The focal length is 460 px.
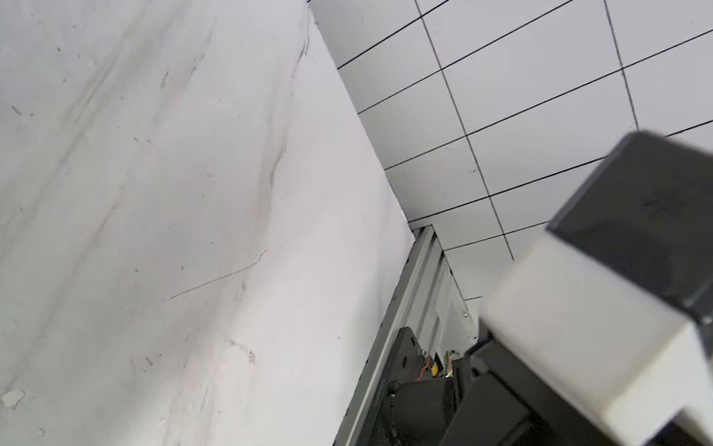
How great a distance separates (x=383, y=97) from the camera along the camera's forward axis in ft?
2.063

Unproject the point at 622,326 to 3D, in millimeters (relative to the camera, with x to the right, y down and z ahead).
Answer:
(49, 19, 91)

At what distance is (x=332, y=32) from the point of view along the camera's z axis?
0.615 metres

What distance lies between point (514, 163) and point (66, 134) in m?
0.513

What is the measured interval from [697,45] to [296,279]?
0.452 meters

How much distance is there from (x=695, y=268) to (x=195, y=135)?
289 mm

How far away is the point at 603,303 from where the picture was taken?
9.4cm

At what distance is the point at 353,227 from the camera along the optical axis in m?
0.484

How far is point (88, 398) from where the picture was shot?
0.201 metres

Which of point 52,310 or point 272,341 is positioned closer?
point 52,310

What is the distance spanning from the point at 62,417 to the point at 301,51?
389 mm

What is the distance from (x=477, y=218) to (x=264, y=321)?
40.2 centimetres

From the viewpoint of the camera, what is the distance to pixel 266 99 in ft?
1.324

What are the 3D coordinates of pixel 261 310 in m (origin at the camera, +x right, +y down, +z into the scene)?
(-0.070, 0.060, 0.326)

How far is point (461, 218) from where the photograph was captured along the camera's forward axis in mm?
657

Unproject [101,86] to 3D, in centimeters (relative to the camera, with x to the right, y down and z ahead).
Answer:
(-14.7, -7.2, 25.8)

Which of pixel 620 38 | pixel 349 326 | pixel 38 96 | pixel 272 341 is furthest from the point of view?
pixel 620 38

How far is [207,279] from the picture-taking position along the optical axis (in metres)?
0.287

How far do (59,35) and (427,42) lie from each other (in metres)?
0.432

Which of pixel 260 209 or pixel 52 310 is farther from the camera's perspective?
pixel 260 209

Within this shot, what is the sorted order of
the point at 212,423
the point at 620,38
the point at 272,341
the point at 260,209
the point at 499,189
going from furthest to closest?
the point at 499,189
the point at 620,38
the point at 260,209
the point at 272,341
the point at 212,423

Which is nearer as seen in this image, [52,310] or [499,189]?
[52,310]

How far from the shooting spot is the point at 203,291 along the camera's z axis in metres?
0.282
